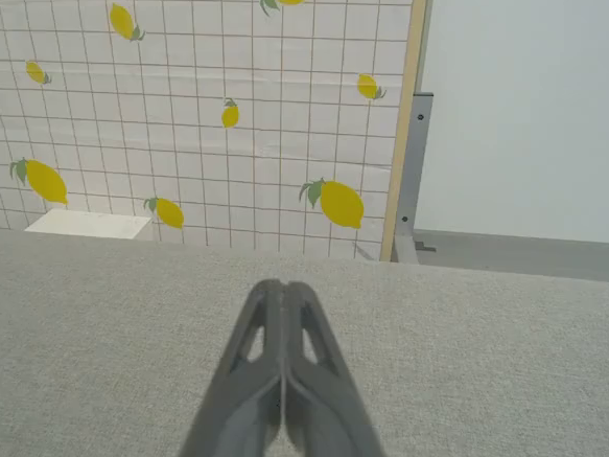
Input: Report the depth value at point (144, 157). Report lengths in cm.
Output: 95.0 cm
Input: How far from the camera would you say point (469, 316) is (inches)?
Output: 14.8 in
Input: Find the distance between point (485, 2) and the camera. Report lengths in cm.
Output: 92.6 cm
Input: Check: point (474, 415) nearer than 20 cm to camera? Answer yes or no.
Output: no
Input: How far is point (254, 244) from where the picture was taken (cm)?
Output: 98.9 cm
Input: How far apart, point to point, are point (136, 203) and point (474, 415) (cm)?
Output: 84.1 cm
